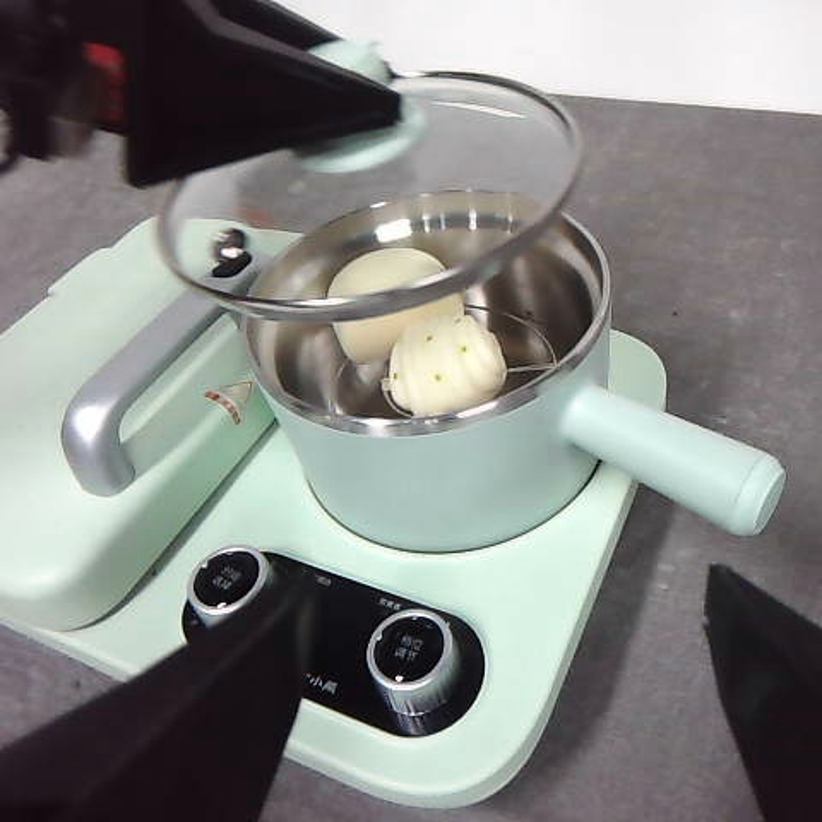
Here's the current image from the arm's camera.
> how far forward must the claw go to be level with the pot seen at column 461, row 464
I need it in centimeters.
Roughly 16.7cm.
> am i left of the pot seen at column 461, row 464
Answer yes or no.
No.
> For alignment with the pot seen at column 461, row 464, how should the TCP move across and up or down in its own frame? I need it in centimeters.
1.8cm to the left and 5.7cm down.
